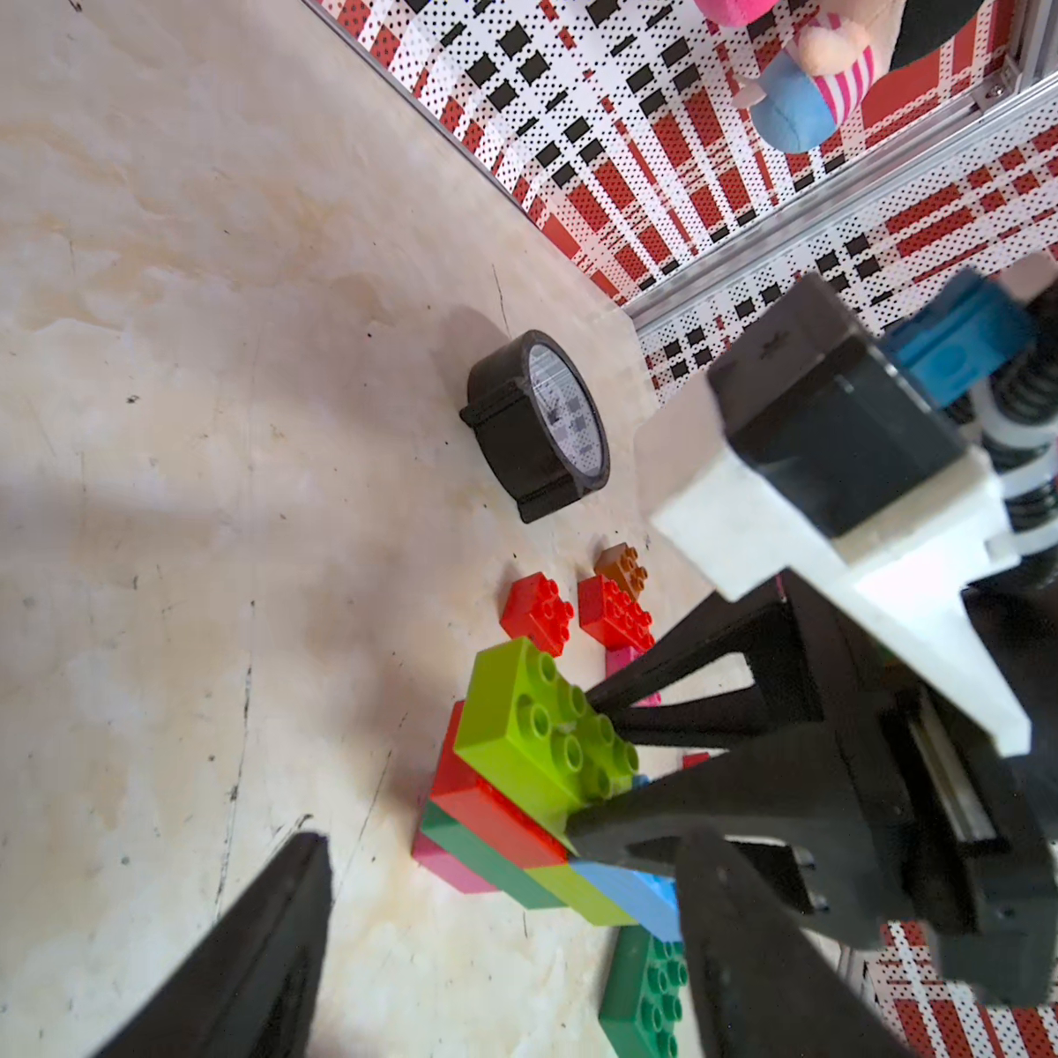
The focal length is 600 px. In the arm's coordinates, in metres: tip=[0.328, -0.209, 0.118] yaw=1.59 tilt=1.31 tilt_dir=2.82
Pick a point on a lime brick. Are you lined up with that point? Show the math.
Lime brick: at (539, 724)
Where the gripper would land if lowered straight down: (159, 923)
Gap right in the image ≈ 0.055 m
Gap up in the image ≈ 0.045 m
Image right, in the arm's axes = (cos(yaw), sin(yaw)) = (cos(1.59), sin(1.59)) = (-0.019, 1.000)
Image up, in the arm's axes = (-sin(yaw), cos(yaw)) = (-1.000, -0.019)
Move = gap right × image right + gap up × image up = 0.055 × (-0.019, 1.000) + 0.045 × (-1.000, -0.019) = (-0.046, 0.054) m
New position = tip + move = (0.328, -0.209) + (-0.046, 0.054) = (0.282, -0.155) m
Distance to move = √((-0.046)² + 0.054²) = 0.071 m
Lined up (within 0.02 m)? 0.071 ≥ 0.02, so no
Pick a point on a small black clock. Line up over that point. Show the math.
Small black clock: at (539, 426)
Where the gripper would land if lowered straight down: (159, 923)
Gap right in the image ≈ 0.111 m
Gap up in the image ≈ 0.232 m
Image right, in the arm's axes = (cos(yaw), sin(yaw)) = (cos(1.59), sin(1.59)) = (-0.019, 1.000)
Image up, in the arm's axes = (-sin(yaw), cos(yaw)) = (-1.000, -0.019)
Move = gap right × image right + gap up × image up = 0.111 × (-0.019, 1.000) + 0.232 × (-1.000, -0.019) = (-0.234, 0.107) m
New position = tip + move = (0.328, -0.209) + (-0.234, 0.107) = (0.094, -0.102) m
Distance to move = √((-0.234)² + 0.107²) = 0.257 m
Lined up before moving (within 0.02 m)? 0.257 ≥ 0.02, so no
